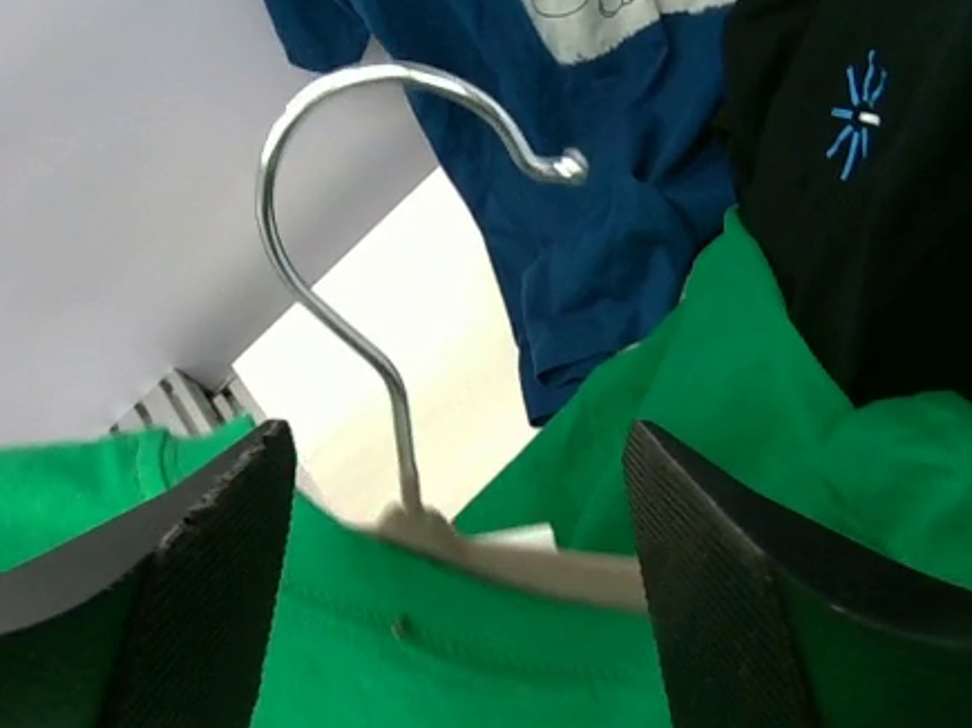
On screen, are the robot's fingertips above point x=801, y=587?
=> yes
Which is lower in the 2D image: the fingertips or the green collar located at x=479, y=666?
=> the green collar located at x=479, y=666
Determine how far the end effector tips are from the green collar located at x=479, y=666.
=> roughly 5 centimetres
